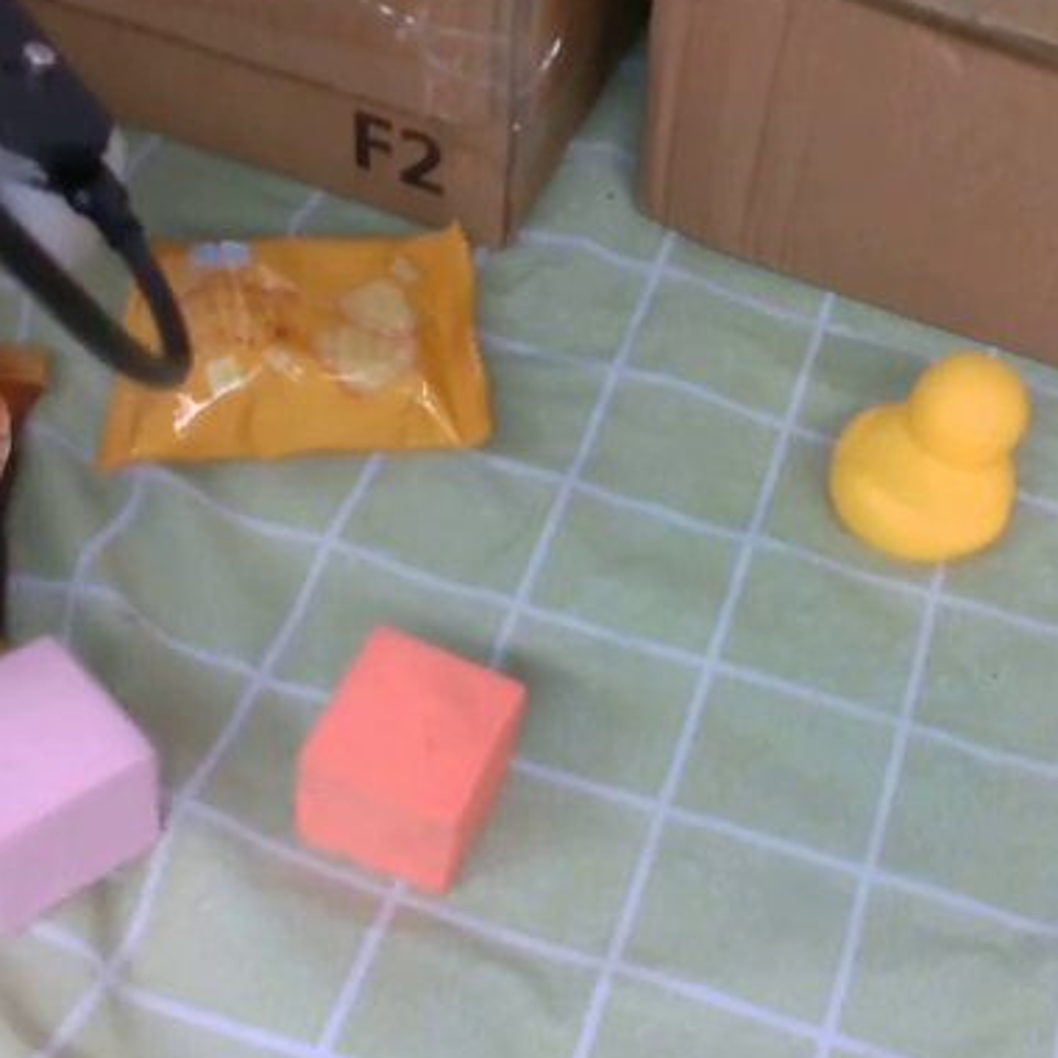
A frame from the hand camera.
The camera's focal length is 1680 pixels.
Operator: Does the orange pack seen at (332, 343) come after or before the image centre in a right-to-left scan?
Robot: after
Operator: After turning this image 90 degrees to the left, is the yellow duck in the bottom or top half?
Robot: top
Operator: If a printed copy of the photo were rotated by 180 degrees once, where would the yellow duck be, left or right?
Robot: left
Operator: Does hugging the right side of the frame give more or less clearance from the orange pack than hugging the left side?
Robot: more
